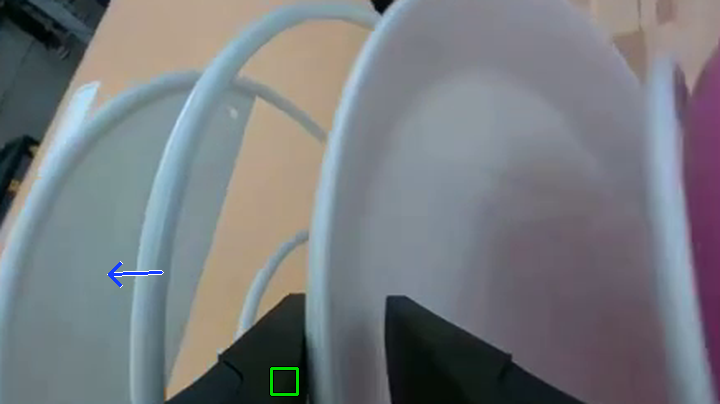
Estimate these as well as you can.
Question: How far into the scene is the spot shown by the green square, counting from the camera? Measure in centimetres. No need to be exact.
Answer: 7

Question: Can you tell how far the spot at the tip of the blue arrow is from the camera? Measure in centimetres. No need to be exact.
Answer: 15

